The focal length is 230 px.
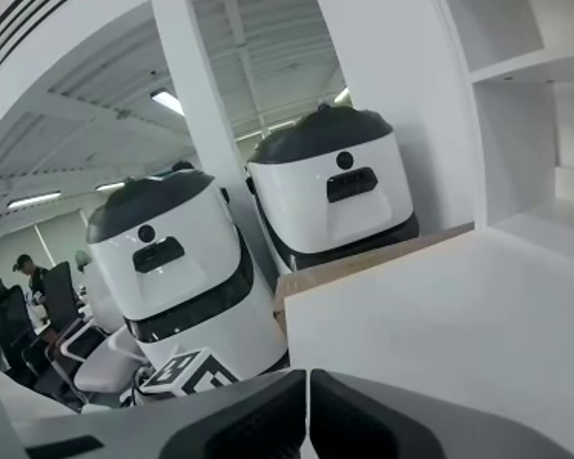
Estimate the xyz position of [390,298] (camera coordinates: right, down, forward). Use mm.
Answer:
(131, 86, 266)

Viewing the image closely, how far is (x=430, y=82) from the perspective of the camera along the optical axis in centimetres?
60.7

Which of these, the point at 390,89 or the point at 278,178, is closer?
the point at 278,178

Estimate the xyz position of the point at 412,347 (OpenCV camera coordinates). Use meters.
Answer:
(0.120, 0.112, 0.186)

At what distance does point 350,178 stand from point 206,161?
958 millimetres

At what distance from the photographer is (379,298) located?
27.4 centimetres

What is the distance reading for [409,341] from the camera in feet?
0.64

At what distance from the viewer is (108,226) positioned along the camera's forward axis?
2.137 feet

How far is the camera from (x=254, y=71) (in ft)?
10.42

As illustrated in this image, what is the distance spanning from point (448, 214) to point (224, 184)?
1138 millimetres

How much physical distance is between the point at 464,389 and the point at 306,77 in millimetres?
4754

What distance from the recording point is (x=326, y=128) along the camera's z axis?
65.4 centimetres

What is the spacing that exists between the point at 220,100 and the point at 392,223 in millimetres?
1273

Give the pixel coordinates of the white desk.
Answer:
(539, 320)

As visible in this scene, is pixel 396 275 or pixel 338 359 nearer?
pixel 338 359

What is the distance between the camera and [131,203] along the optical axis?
0.66 m

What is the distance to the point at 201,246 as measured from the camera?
0.74 metres

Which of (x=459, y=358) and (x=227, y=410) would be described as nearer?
(x=227, y=410)
